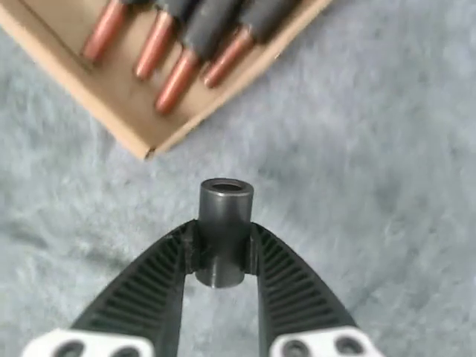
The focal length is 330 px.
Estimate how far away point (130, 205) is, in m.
0.176
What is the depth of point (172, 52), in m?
0.170
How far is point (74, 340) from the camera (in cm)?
7.2
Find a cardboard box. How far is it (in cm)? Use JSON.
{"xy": [52, 29], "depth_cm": 16.6}
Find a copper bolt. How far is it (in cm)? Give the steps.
Location: (161, 33)
Endpoints: (141, 79), (169, 14)
Size in pixels = √((169 − 141)² + (79 − 14)²) = 71 px
True size ≈ 3.3 cm
Distance from the camera = focal length × true size ÷ size in pixels = 330 × 3.3 ÷ 71 = 15.3 cm
